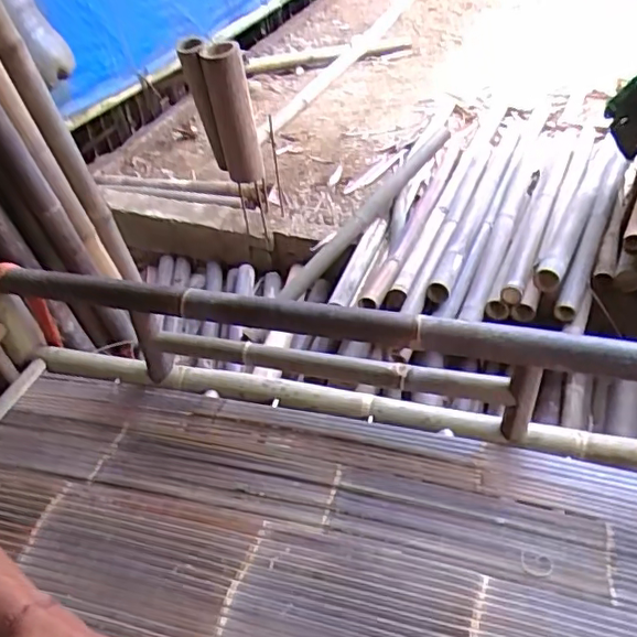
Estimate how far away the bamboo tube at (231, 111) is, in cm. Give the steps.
Edges: (217, 41), (247, 182)
Actual size ~ 39.7 cm
Apparent size = sqrt((247 - 217)**2 + (182 - 41)**2) = 144 px
Focal length ~ 630 px
Distance from the camera = focal length * actual size / apparent size = 630 * 39.7 / 144 = 173.7 cm
